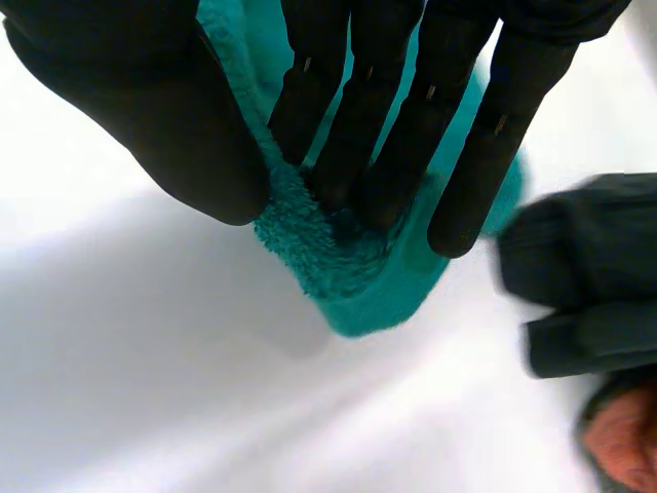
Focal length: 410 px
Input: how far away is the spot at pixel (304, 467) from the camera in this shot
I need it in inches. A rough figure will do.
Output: Its depth is about 8 inches.
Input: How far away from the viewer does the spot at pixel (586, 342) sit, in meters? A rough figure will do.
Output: Close to 0.22 meters.
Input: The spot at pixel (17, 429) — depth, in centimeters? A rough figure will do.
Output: About 15 centimeters from the camera.
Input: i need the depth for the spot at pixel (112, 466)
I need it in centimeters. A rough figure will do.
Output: That's 16 centimeters.
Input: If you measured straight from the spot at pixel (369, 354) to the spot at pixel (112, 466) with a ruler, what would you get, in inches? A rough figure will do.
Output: ~5 inches
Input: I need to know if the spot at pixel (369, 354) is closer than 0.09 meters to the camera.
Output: no
